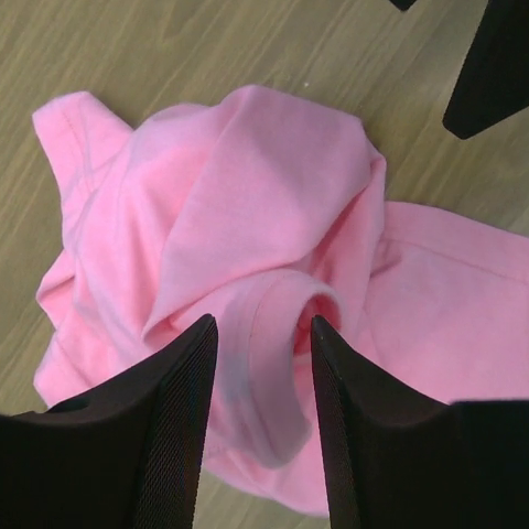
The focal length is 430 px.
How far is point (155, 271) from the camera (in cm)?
19.2
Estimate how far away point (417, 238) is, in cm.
23.3
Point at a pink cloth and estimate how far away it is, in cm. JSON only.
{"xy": [238, 209], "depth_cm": 17.9}
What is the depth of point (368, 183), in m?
0.211
